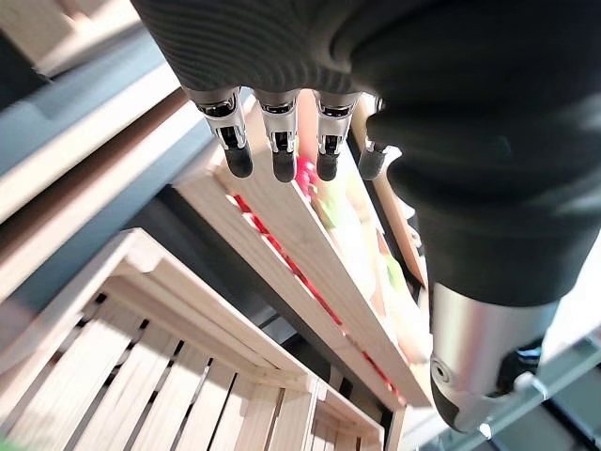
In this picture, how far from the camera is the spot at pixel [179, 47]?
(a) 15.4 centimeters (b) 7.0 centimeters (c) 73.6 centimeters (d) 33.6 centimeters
(b)
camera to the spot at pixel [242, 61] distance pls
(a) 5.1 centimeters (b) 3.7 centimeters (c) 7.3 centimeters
(c)
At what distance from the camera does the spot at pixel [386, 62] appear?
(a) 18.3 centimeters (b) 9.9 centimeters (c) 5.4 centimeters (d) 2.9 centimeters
(c)
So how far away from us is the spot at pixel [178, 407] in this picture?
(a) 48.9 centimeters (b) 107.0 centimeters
(a)
